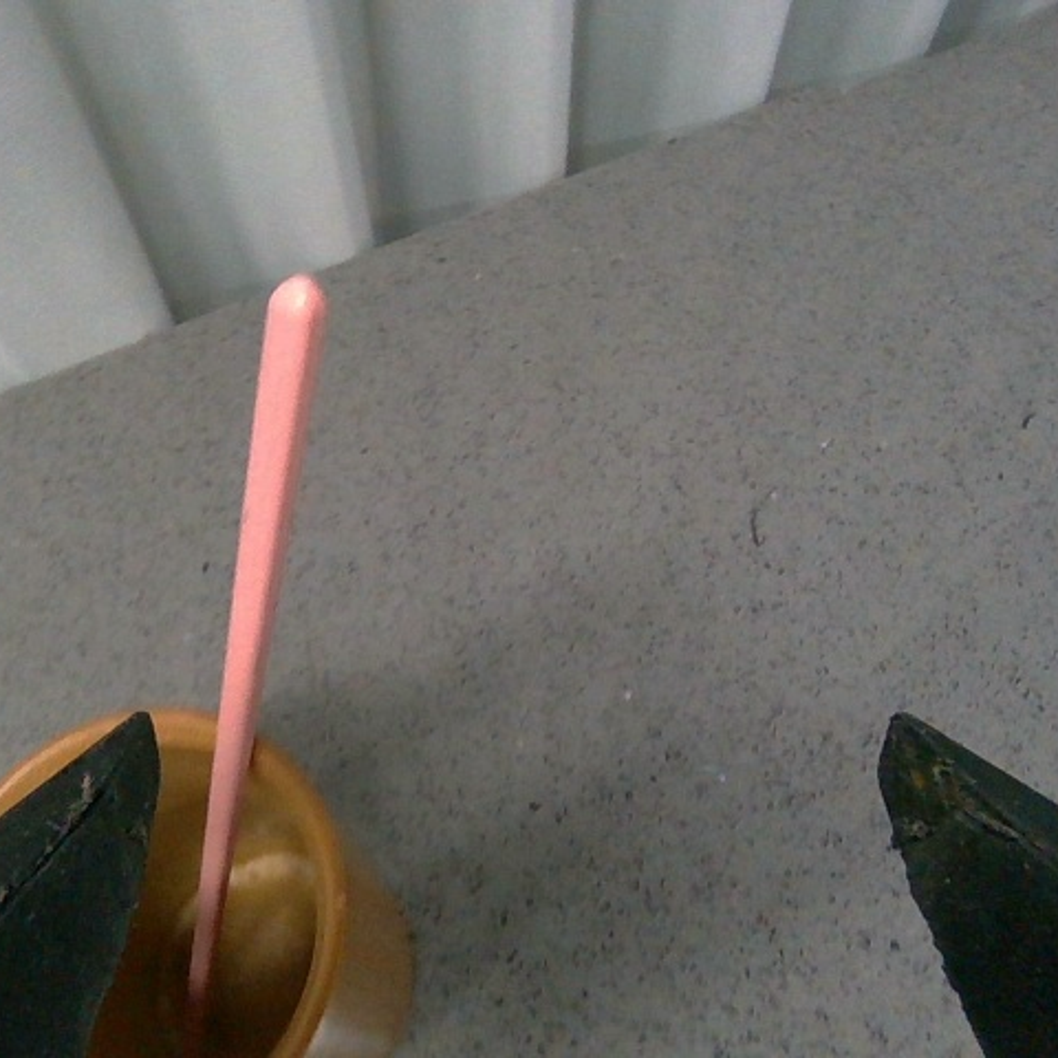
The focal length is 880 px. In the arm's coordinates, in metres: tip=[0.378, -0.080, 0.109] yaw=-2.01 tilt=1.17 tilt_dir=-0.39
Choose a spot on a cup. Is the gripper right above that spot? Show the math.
Cup: pixel (329, 904)
Going straight down, the gripper lands at: (530, 1016)
Gap right in the picture ~ -0.034 m
Gap up in the picture ~ 0.000 m
Picture right, in the arm's axes = (cos(yaw), sin(yaw)) = (cos(-2.01), sin(-2.01)) = (-0.425, -0.905)
Picture up, in the arm's axes = (-sin(yaw), cos(yaw)) = (0.905, -0.425)
Move = gap right * picture right + gap up * picture up = -0.034 * (-0.425, -0.905) + 0.000 * (0.905, -0.425) = (0.014, 0.031) m
New position = tip + move = (0.378, -0.080) + (0.014, 0.031) = (0.392, -0.049) m
Distance to move = sqrt(0.014**2 + 0.031**2) = 0.034 m
Lined up (within 0.02 m)? 0.034 >= 0.02, so no
